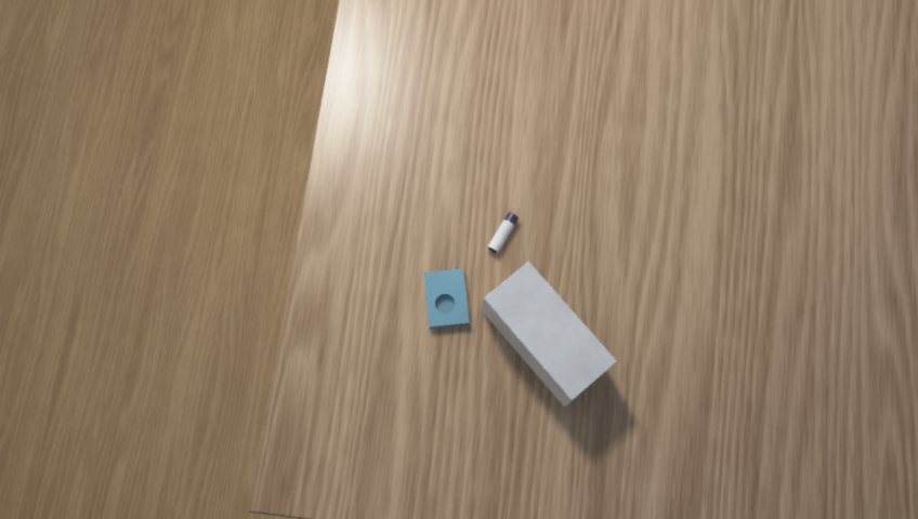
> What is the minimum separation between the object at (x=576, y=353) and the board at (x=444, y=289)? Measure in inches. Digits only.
0.6
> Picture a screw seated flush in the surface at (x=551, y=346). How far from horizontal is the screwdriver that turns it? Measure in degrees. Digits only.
90
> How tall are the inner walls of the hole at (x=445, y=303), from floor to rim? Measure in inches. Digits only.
0.3
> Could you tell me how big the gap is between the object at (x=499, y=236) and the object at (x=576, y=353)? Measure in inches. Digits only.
1.6
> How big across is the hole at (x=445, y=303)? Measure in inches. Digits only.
0.9
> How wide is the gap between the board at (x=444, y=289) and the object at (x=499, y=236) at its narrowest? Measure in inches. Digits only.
1.5
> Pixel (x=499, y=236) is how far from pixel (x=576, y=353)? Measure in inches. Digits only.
6.9
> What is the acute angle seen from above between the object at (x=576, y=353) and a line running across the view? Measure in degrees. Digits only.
50
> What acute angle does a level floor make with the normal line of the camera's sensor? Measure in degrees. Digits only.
75
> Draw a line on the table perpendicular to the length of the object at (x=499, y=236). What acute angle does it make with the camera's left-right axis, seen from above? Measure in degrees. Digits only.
32
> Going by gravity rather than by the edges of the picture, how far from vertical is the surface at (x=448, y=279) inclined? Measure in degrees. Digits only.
90
